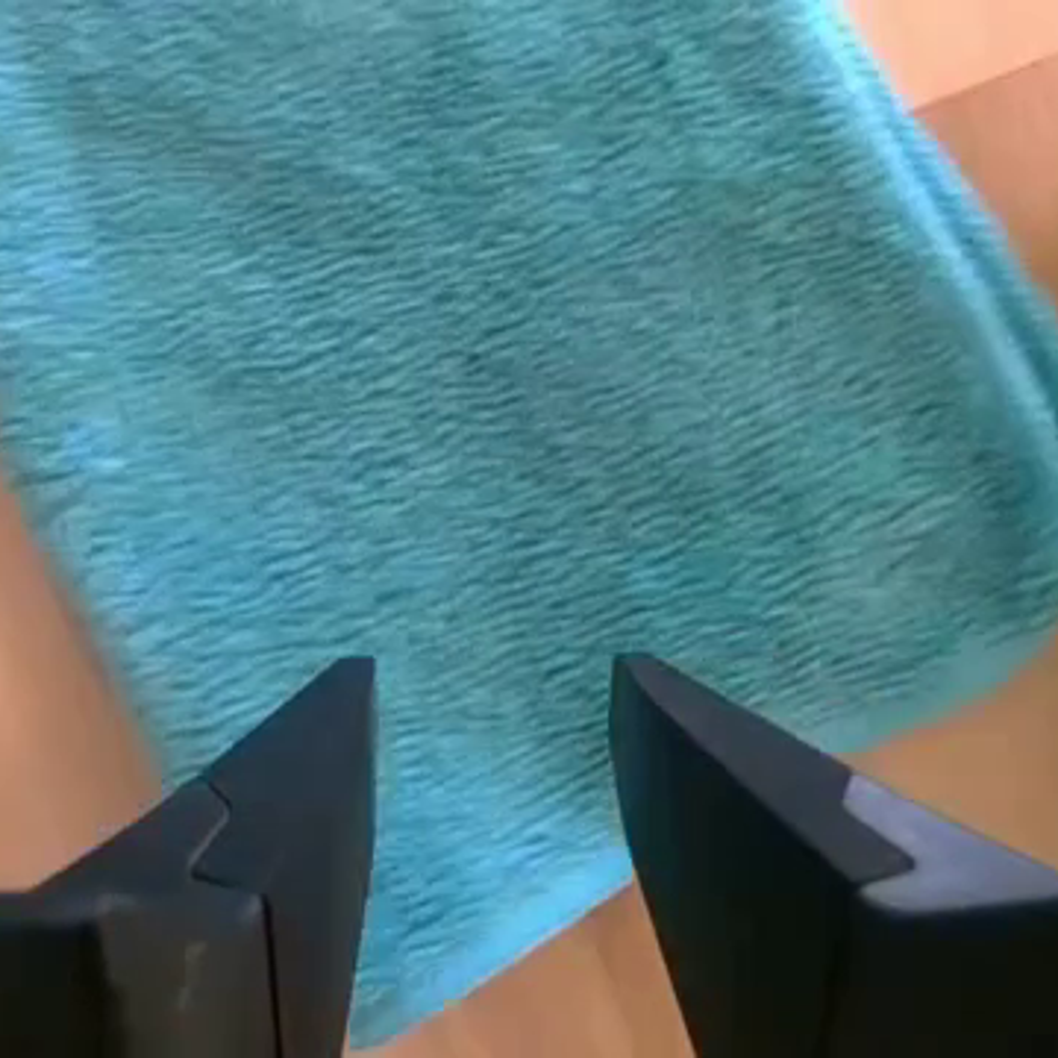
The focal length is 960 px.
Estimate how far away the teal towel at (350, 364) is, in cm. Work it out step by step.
Physical size ≈ 14.8 cm
Edges: (47, 542), (868, 61)
Size in the image = √((868 - 47)² + (542 - 61)²) = 952 px
Depth = focal length · physical size / size in the image = 960 · 14.8 / 952 = 14.9 cm
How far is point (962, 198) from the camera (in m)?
0.147
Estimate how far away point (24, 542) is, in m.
0.150
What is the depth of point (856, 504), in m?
0.145
